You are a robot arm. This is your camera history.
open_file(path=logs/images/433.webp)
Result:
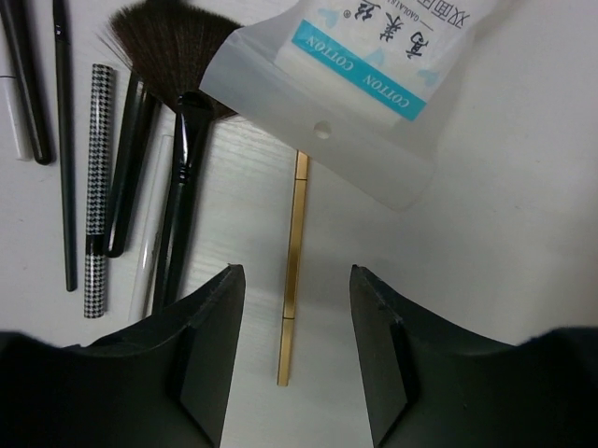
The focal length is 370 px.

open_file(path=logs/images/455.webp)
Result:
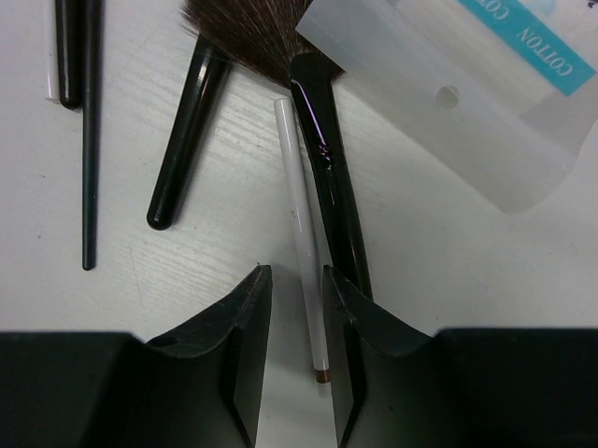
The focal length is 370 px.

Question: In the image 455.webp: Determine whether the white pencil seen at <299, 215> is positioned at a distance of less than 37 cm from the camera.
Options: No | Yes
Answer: Yes

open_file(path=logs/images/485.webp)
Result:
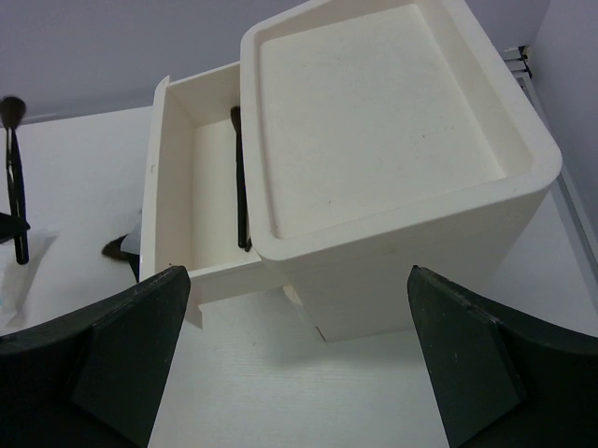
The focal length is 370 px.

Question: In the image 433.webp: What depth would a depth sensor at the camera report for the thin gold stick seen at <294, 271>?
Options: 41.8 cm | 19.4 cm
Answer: 19.4 cm

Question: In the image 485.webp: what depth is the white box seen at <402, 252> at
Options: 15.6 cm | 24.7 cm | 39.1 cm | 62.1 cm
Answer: 24.7 cm

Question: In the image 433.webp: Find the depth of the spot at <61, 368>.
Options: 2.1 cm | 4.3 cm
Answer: 4.3 cm

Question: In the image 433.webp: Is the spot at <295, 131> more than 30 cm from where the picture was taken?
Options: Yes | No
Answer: No

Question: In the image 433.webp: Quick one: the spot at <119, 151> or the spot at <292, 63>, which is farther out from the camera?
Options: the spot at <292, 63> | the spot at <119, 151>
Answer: the spot at <119, 151>

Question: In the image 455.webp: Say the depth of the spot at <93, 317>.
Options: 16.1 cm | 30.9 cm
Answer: 16.1 cm

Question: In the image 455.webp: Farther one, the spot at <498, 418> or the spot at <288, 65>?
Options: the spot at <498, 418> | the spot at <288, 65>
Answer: the spot at <288, 65>

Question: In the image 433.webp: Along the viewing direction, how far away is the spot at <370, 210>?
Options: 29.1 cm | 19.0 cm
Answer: 19.0 cm

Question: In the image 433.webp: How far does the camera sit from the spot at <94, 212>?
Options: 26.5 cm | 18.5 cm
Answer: 18.5 cm

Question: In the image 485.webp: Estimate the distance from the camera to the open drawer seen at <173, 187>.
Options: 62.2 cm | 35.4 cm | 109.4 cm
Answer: 35.4 cm

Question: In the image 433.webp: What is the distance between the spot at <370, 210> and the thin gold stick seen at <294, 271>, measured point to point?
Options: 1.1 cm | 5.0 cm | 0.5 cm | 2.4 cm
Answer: 5.0 cm

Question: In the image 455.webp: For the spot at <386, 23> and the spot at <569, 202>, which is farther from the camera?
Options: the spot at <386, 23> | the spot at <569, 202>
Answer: the spot at <569, 202>

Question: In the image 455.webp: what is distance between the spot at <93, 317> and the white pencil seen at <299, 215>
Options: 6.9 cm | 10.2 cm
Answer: 10.2 cm

